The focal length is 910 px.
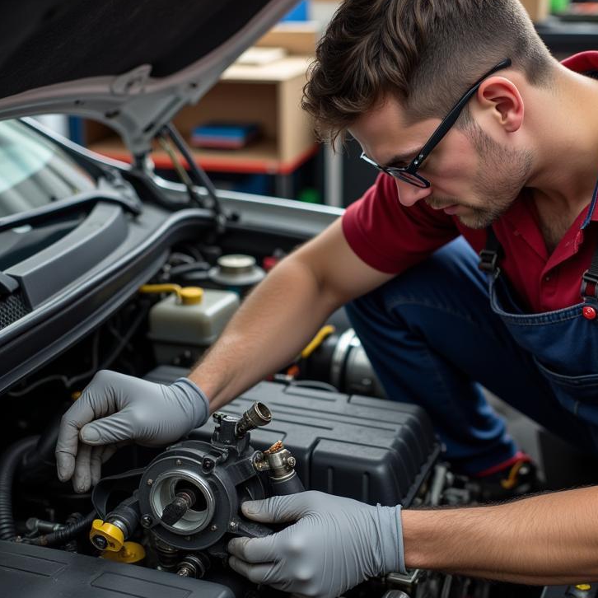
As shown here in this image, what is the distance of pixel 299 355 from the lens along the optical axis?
177 centimetres

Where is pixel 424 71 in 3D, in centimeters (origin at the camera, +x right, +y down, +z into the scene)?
(17, -30, 123)

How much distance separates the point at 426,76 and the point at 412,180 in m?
0.15

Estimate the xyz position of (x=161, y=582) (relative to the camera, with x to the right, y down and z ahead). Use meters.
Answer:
(-0.16, 0.33, 1.04)

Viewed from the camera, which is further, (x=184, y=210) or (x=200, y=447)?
(x=184, y=210)

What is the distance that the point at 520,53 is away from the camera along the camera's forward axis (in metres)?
1.28

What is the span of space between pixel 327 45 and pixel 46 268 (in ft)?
1.76

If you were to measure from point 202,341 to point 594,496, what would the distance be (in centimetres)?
79

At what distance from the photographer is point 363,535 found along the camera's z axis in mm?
1127

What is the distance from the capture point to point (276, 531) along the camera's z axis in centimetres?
118

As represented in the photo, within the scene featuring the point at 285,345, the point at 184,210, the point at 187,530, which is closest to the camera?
the point at 187,530

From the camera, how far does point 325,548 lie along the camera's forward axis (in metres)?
1.09

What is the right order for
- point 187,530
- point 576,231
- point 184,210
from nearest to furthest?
point 187,530, point 576,231, point 184,210

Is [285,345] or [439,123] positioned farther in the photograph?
[285,345]

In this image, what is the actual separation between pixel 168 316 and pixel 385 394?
440 millimetres

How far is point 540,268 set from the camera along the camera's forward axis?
1449 millimetres

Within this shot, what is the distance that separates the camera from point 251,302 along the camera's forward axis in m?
1.64

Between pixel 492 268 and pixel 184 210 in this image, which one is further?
pixel 184 210

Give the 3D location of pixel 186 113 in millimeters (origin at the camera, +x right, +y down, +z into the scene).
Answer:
(-494, -815, 4029)

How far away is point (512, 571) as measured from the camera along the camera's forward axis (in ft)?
3.71

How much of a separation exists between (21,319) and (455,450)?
88 cm

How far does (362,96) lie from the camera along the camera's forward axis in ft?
4.07

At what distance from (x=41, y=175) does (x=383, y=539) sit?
0.99 m
